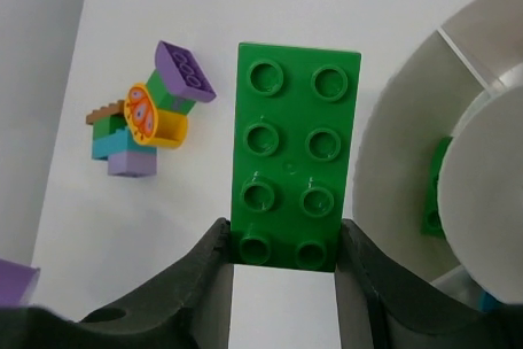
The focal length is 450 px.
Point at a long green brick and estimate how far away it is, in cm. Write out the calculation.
Pixel: (297, 93)
Opposite edges: (282, 266), (300, 48)
Size in pixels = √((300 - 282)² + (266 - 48)²) = 219 px
Physical size ≈ 6.3 cm
Distance from the camera = focal length × physical size / size in pixels = 450 × 6.3 / 219 = 12.9 cm
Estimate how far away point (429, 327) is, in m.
0.06
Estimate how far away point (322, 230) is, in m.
0.13
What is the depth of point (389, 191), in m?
0.17
